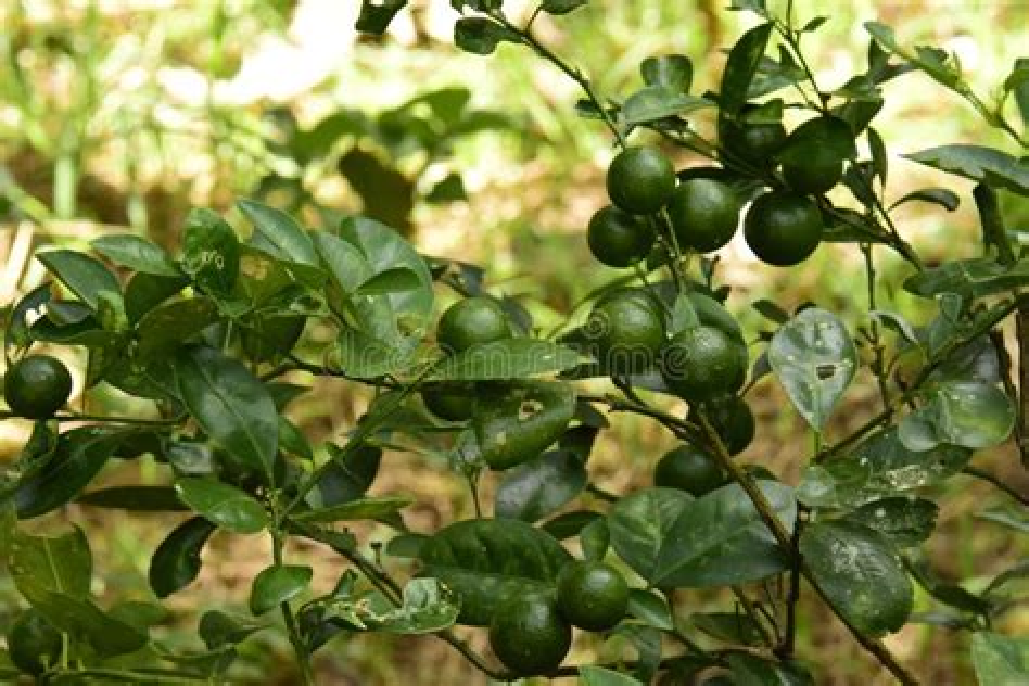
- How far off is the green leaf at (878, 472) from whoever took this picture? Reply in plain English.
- 89.6 cm, roughly.
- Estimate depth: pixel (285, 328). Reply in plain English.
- Close to 92.8 cm.
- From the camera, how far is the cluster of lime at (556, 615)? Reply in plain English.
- Close to 89.5 cm.
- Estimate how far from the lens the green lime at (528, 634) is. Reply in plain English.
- Estimated at 88.5 cm.
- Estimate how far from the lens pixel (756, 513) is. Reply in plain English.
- 91.9 cm, roughly.
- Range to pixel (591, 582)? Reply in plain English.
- Roughly 88.3 cm from the viewpoint.
